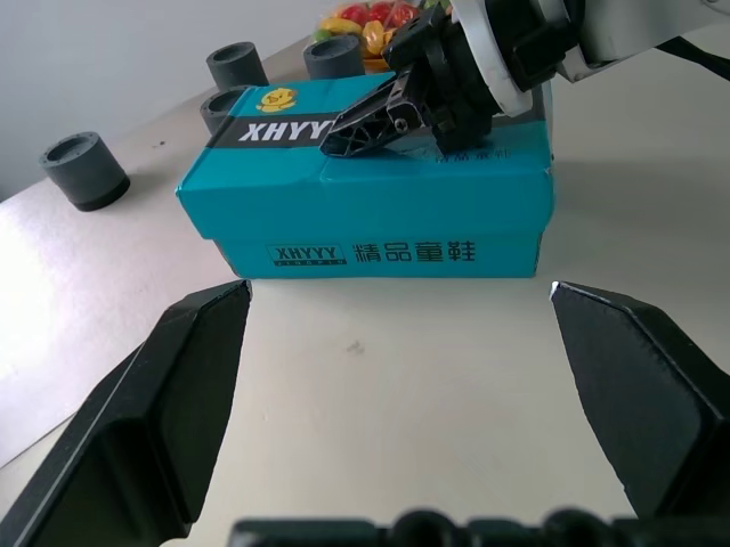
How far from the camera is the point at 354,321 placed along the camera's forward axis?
29.3 cm

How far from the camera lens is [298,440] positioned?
0.797 feet

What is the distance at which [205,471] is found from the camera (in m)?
0.075

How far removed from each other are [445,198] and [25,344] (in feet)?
1.107

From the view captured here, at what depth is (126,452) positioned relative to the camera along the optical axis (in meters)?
0.060

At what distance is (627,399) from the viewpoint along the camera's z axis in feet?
0.248

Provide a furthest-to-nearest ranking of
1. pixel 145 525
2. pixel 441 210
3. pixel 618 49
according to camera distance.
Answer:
1. pixel 441 210
2. pixel 618 49
3. pixel 145 525

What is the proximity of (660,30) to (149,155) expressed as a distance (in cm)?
52.6

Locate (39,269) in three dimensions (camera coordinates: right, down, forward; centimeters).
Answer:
(-30.4, -0.4, 41.6)

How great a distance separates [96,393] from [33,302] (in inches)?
15.88

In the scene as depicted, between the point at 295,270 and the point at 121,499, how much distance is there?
0.265 m

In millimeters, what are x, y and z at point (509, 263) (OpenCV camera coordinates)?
(89, -7, 279)

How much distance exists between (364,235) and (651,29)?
0.564 feet

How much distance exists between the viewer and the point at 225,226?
29.8 centimetres

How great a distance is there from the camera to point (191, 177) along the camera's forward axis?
0.291 m

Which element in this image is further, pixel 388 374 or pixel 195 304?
pixel 388 374

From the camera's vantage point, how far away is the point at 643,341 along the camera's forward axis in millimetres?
71

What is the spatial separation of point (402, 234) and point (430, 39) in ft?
0.356

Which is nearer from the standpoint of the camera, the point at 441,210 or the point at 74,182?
the point at 441,210

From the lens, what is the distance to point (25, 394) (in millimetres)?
310

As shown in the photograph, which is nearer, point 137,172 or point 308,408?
point 308,408

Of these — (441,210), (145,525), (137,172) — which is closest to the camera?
(145,525)

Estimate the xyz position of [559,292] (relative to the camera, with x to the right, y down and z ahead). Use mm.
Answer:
(44, 4, 101)
